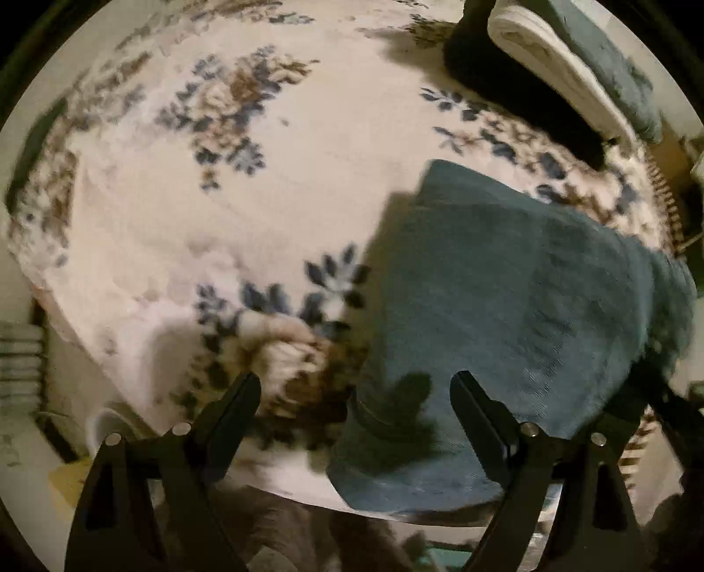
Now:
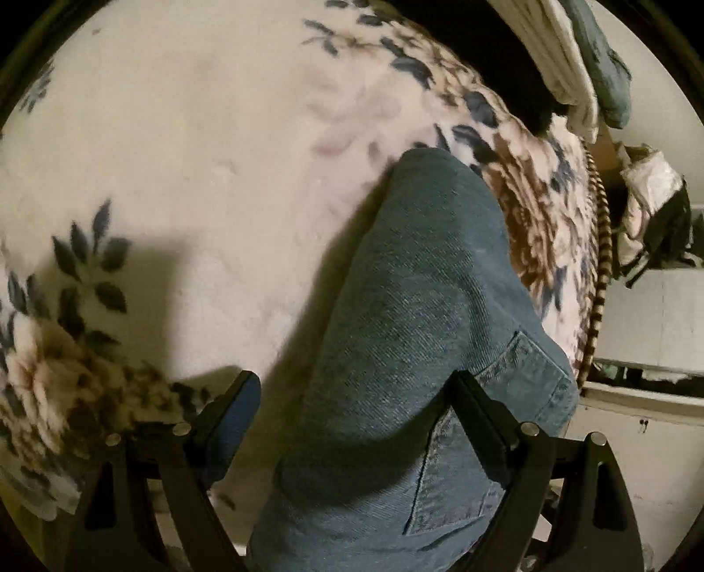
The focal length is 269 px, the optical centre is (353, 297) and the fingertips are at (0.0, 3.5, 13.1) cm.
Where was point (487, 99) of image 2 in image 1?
[555, 156]
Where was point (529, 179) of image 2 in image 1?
[597, 211]
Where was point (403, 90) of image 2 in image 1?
[503, 171]
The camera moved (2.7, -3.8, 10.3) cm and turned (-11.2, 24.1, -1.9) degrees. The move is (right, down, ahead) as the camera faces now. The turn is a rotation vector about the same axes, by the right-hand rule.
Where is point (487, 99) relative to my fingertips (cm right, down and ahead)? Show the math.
In image 1: (555, 156)
Lens distortion: too large to triangulate
Depth by eye: about 18.0 cm
Right of the camera: about 12.8 cm
Down from the camera: about -18.9 cm
Offset = (right, down, depth) - fingertips = (12.8, -18.9, 18.0) - (0.0, 3.5, 13.1) = (12.8, -22.4, 4.9) cm
Would closing now pinch that exact spot? no
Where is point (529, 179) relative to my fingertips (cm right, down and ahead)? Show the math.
In image 1: (597, 211)
Lens distortion: too large to triangulate
Depth by eye: about 20.6 cm
Right of the camera: about 17.6 cm
Down from the camera: about -11.7 cm
Offset = (right, down, depth) - fingertips = (17.6, -11.7, 20.6) - (0.0, 3.5, 13.1) = (17.6, -15.2, 7.5) cm
Would closing now pinch that exact spot? no
